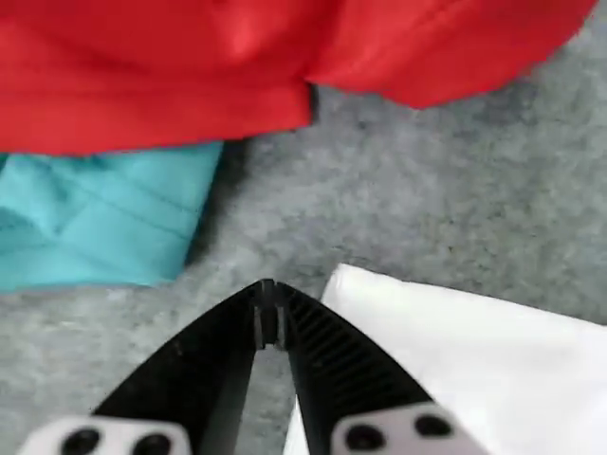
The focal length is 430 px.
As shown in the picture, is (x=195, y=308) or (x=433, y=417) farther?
(x=195, y=308)

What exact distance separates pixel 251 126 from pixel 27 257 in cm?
6.7

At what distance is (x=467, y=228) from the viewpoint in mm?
130

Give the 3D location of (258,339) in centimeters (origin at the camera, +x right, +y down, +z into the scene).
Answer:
(-0.9, 3.2, 11.6)

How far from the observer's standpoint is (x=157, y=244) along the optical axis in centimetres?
10.8

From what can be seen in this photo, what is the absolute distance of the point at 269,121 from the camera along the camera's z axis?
112mm

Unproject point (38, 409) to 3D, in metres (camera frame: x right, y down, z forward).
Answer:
(-0.079, 0.058, 0.134)

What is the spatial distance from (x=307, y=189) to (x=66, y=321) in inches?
3.24

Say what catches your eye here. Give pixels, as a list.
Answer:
- red shirt (191, 66)

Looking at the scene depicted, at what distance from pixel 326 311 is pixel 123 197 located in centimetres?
5.8

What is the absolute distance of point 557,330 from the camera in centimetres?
13.3

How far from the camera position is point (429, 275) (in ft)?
0.431

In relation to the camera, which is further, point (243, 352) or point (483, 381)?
point (483, 381)

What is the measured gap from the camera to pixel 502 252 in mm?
131

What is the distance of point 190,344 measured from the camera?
0.099 m

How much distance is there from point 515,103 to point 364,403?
0.314ft

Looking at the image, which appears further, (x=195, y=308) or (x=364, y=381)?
(x=195, y=308)

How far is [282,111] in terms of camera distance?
112 millimetres
